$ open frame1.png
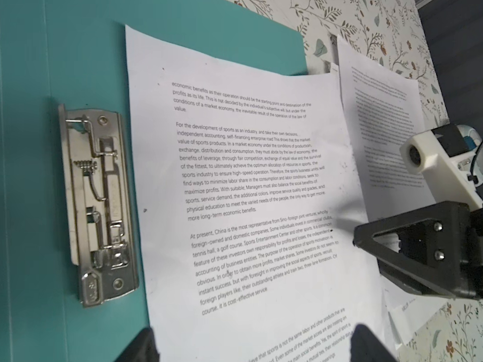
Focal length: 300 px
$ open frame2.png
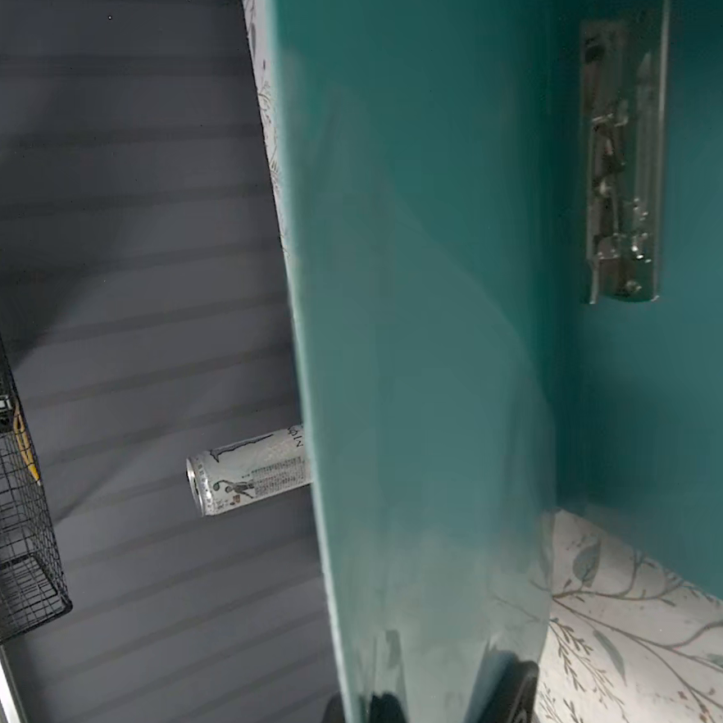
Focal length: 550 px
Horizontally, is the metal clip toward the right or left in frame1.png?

left

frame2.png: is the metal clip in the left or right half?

right

